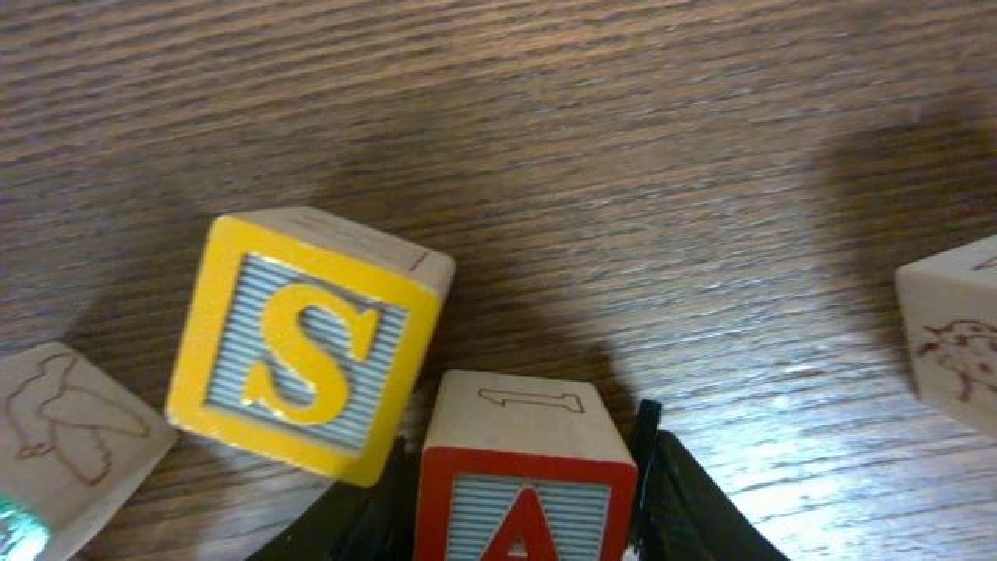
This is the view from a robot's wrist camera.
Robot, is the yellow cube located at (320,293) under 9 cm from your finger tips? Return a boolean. true
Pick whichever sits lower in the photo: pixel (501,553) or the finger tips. pixel (501,553)
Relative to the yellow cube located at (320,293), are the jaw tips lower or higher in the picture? lower
